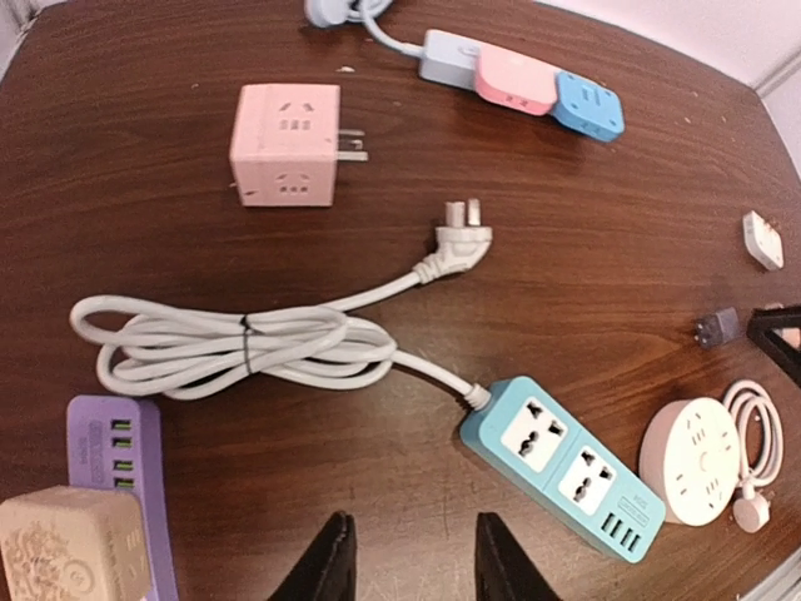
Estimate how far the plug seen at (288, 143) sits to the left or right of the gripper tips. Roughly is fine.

3 inches to the left, roughly.

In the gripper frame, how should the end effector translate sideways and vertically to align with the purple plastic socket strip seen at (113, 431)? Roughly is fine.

To center the purple plastic socket strip seen at (113, 431) on the tool axis, the gripper moves 6 inches to the left and 2 inches down.

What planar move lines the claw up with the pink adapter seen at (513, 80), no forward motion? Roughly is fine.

I'd say 3 inches to the right and 5 inches up.

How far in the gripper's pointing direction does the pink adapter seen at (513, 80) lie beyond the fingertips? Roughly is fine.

That'd be 11 inches.

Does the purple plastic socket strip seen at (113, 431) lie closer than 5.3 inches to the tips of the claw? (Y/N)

N.

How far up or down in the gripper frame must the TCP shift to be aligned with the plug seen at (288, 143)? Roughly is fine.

About 3 inches up.

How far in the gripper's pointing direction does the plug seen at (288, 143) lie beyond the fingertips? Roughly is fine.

Around 7 inches forward.

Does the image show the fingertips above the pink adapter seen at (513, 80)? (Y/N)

N.

